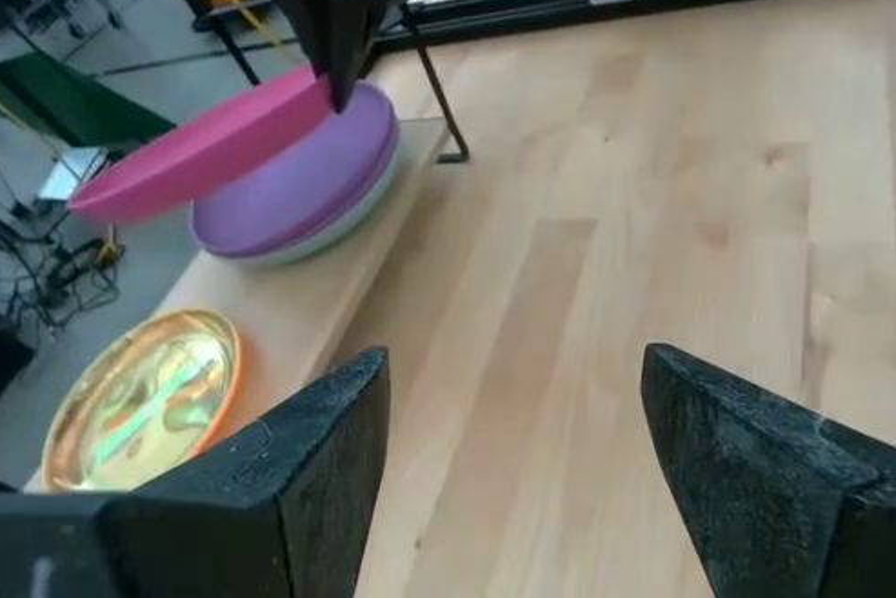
Please report the left/right offset of the purple plate at (x=271, y=208) from the gripper. Answer in cm. No need to be exact. Count right as positive.
-17

